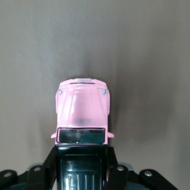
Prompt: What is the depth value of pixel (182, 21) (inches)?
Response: around 6.1 inches

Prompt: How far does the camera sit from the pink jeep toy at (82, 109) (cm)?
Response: around 13.2 centimeters

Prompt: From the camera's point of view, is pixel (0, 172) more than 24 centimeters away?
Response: nope

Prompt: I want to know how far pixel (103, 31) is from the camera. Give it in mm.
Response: around 153 millimeters

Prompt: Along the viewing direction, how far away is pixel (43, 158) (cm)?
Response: around 17.4 centimeters

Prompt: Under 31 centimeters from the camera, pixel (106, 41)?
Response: yep

